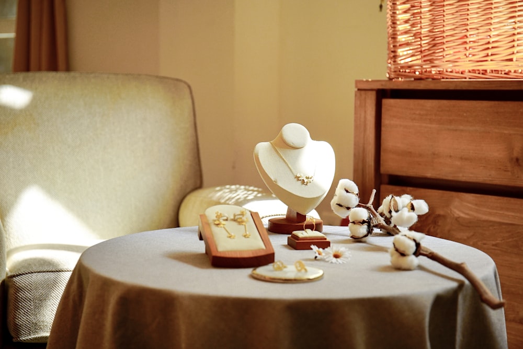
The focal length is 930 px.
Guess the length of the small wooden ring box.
0.08 m

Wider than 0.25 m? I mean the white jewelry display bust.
No

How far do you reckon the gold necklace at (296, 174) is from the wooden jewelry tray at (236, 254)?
0.31 m

